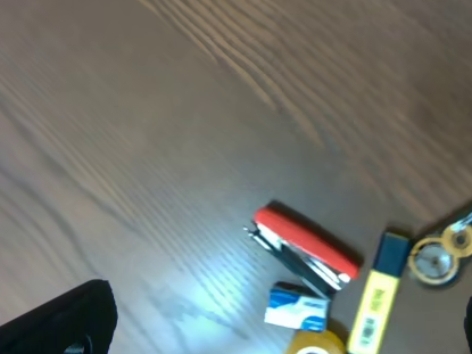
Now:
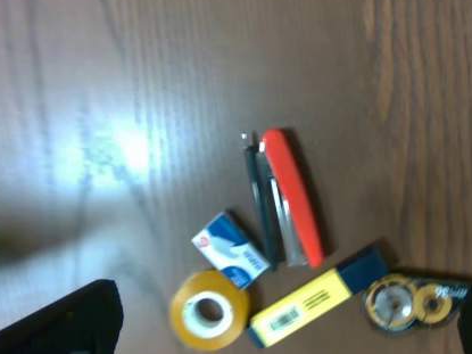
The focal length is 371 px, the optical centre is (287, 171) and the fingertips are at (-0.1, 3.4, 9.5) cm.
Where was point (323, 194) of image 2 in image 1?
[324, 223]
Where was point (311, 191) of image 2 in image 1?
[314, 228]
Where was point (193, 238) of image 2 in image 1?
[265, 318]
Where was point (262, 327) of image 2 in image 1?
[357, 348]
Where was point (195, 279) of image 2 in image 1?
[288, 348]
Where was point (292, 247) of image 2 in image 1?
[331, 275]
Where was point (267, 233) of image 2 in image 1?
[308, 279]
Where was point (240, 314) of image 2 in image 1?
[335, 350]
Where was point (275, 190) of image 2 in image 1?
[290, 246]
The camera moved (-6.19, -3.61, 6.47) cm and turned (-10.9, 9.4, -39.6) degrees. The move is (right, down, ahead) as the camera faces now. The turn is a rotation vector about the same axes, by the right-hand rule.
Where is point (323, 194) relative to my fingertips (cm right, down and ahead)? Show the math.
In image 1: (324, 223)
Lens distortion: small
With the camera's turn undone = (324, 223) rotated by (10.9, -9.4, 39.6) degrees = (250, 149)
Shift in x = 250 - 323 = -73 px
Pixels from centre = 250 - 287 = -37 px
Depth = (focal length * move right - pixels from centre * move ahead) / shift = (371 * (-6.19) - (-37) * 6.47) / (-73) = (-2296.49 - (-239.39)) / (-73) = -2057.1 / (-73) = 28.2 cm
Right of the camera = (x - centre x) * depth / focal length = (323 - 287) * 28.2 / 371 = 2.7 cm
Down from the camera = (y - centre y) * depth / focal length = (194 - 171) * 28.2 / 371 = 1.7 cm
Offset = (right, down, depth) - fingertips = (2.7, 1.7, 28.2) - (-0.1, 3.4, 9.5) = (2.8, -1.7, 18.7) cm
Would closing now pinch that exact spot? no
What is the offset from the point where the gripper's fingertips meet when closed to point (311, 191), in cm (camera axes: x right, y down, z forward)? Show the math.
In image 1: (314, 228)
Lens distortion: small
With the camera's turn undone = (314, 228) rotated by (10.9, -9.4, 39.6) degrees = (239, 146)
Shift in x = 239 - 311 = -72 px
Pixels from centre = 239 - 287 = -48 px
Depth = (focal length * move right - pixels from centre * move ahead) / shift = (371 * (-6.19) - (-48) * 6.47) / (-72) = (-2296.49 - (-310.56)) / (-72) = -1985.93 / (-72) = 27.6 cm
Right of the camera = (x - centre x) * depth / focal length = (311 - 287) * 27.6 / 371 = 1.8 cm
Down from the camera = (y - centre y) * depth / focal length = (191 - 171) * 27.6 / 371 = 1.5 cm
Offset = (right, down, depth) - fingertips = (1.8, 1.5, 27.6) - (-0.1, 3.4, 9.5) = (1.9, -1.9, 18.1) cm
Would closing now pinch that exact spot? no
